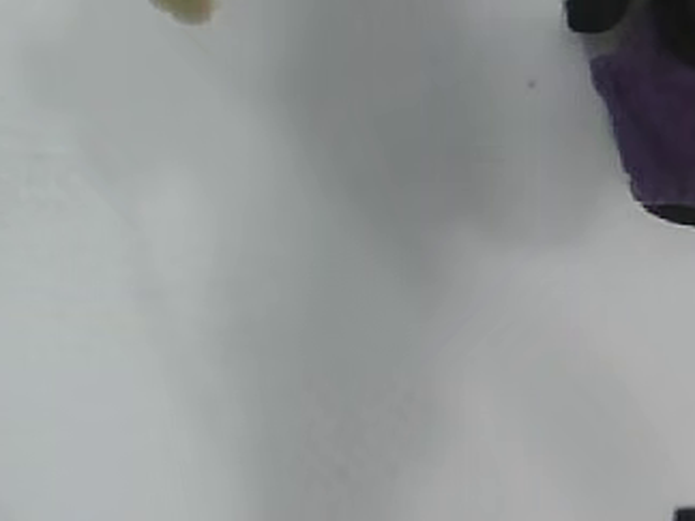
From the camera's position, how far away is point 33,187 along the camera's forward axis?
390mm

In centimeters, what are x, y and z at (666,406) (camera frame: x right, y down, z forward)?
(8.6, 4.0, 30.2)

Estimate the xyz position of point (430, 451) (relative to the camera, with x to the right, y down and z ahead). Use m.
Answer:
(0.025, 0.059, 0.336)

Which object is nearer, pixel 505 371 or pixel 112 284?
pixel 505 371

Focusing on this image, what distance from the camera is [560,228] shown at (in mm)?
307

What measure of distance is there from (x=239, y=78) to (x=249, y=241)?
0.169ft

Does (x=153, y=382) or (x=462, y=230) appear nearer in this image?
(x=462, y=230)

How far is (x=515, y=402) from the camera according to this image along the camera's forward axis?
321mm

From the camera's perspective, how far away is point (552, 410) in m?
0.316

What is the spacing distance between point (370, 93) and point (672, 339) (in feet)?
0.361

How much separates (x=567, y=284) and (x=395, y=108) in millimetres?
71

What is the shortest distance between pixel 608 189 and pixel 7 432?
0.247 metres

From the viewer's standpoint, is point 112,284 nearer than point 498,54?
No

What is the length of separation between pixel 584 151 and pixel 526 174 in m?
0.017

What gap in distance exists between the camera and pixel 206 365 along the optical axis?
369 mm

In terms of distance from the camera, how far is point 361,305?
1.111 feet

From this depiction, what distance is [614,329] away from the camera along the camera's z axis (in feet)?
1.000

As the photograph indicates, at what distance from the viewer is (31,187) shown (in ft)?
1.281

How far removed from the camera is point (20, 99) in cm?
38.6

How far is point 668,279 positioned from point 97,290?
19.4 cm

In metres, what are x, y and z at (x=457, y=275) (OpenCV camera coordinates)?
(0.032, 0.004, 0.323)
